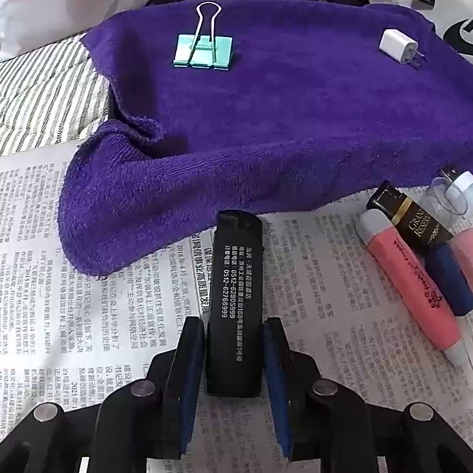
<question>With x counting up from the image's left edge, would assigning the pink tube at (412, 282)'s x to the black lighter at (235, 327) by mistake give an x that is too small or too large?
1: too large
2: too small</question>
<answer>1: too large</answer>
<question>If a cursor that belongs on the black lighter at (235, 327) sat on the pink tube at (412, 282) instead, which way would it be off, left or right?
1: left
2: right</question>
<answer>2: right</answer>
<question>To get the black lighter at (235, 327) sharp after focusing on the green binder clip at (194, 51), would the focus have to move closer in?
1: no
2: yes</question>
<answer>2: yes</answer>
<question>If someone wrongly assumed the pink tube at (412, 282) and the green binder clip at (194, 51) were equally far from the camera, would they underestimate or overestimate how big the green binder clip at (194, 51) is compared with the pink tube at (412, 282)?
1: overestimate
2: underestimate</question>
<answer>2: underestimate</answer>
